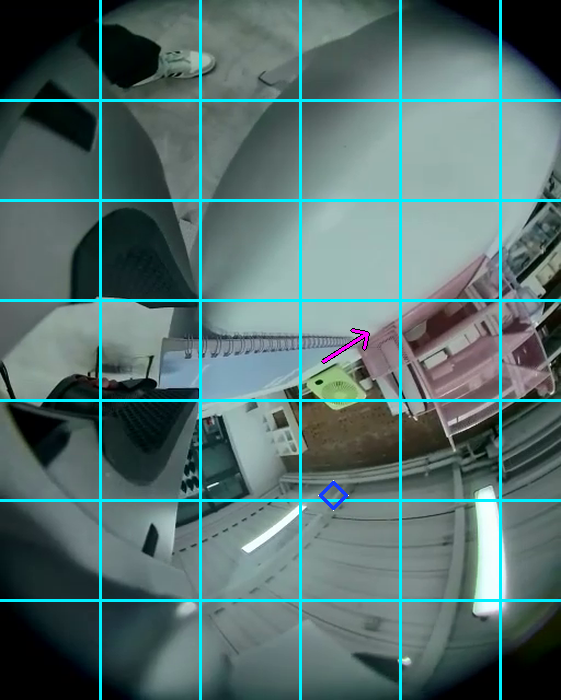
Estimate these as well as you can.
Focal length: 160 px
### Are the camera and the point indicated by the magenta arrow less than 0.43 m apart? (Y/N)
Y

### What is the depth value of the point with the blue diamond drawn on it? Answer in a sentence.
I'd say 2.59 m.

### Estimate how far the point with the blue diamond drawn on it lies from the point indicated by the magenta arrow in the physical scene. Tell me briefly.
Just about 3.88 m.

